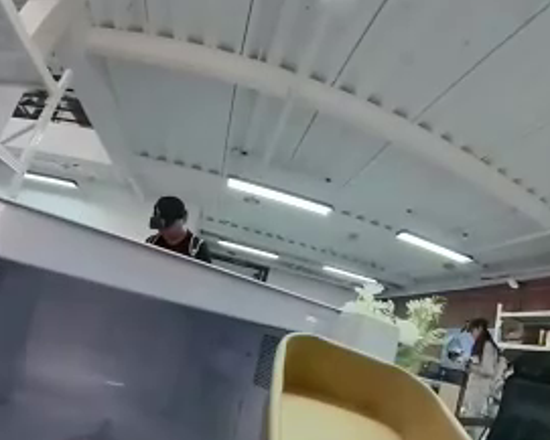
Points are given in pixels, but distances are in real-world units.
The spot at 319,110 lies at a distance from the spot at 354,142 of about 0.68 m.
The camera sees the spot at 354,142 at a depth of 3.03 m.
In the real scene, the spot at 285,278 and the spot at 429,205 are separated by 2.38 m, point to point.
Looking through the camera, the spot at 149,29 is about 2.23 m away.
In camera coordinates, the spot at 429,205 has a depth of 3.64 m.
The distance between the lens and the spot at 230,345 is 0.33 m.
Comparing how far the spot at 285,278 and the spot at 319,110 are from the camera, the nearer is the spot at 319,110.
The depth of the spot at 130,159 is 4.08 m.
